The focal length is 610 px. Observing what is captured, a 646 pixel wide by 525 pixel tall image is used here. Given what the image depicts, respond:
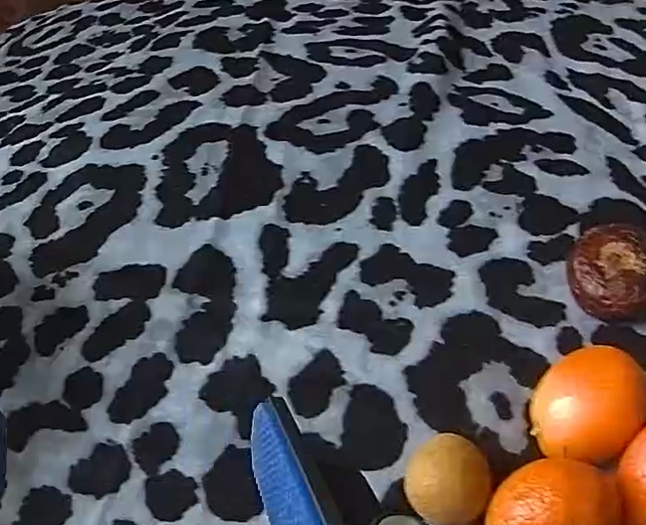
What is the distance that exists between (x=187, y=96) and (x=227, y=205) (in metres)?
0.111

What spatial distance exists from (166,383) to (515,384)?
13.3 cm

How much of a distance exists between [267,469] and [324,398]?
11.1 centimetres

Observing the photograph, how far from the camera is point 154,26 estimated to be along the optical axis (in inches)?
17.85

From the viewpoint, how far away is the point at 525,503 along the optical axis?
154 millimetres

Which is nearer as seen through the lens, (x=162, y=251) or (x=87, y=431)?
(x=87, y=431)

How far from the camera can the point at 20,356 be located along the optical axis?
243 millimetres

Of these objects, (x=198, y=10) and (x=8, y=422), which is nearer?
(x=8, y=422)

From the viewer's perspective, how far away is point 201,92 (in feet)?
1.214

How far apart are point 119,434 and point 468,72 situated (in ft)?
0.907

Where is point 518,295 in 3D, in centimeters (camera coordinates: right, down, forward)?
(8.0, 1.3, 23.9)

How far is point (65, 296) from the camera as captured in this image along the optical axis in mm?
265

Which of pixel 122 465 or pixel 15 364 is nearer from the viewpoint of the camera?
pixel 122 465

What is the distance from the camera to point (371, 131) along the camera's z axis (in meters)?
0.314

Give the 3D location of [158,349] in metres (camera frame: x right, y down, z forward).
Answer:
(-0.066, 0.036, 0.241)

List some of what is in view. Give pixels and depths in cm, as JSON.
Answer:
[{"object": "small tan fruit", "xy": [446, 479], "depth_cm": 17.4}]

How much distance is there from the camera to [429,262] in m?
0.257

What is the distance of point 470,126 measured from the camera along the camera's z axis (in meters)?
0.308
